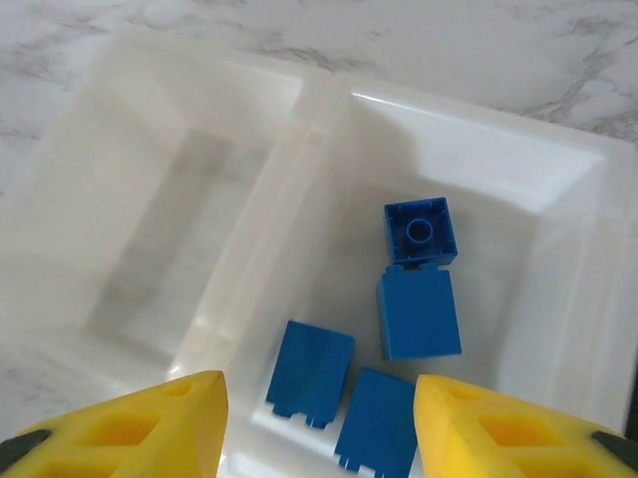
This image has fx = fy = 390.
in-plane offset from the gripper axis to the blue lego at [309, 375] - left: 0.5 cm / down: 5.6 cm
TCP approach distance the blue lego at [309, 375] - 6.5 cm
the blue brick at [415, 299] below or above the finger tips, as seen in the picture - above
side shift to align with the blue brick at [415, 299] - right: 4.2 cm
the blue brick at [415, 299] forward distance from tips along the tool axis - 8.3 cm
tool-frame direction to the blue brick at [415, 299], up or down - down
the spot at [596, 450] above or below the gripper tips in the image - below
